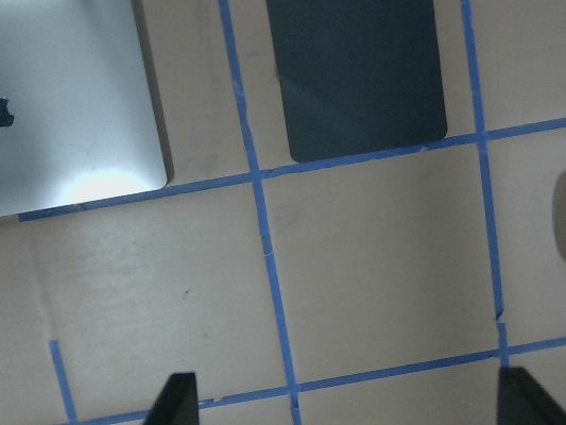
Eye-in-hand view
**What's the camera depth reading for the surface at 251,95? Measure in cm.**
50.2

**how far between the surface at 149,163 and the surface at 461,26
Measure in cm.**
34.4

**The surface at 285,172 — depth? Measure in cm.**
51.5

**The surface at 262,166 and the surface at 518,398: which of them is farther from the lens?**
surface at 262,166

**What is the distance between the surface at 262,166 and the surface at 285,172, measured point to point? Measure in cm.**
2.4

